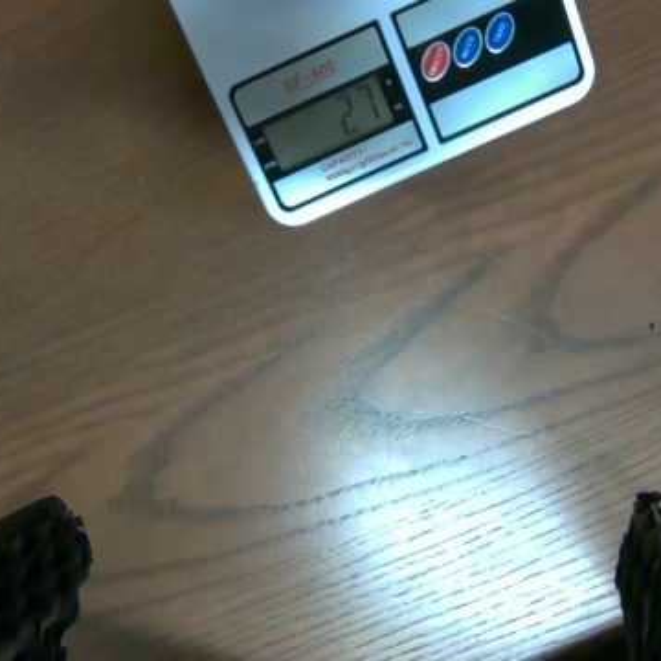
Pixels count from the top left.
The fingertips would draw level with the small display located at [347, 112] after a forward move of 0.19 meters.
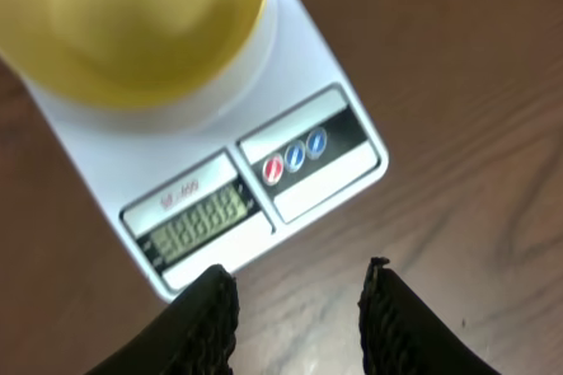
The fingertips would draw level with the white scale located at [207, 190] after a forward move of 0.12 meters.
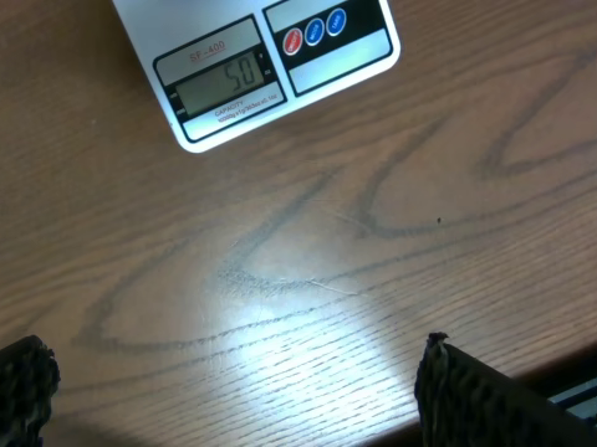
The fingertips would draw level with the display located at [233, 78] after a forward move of 0.19 meters.
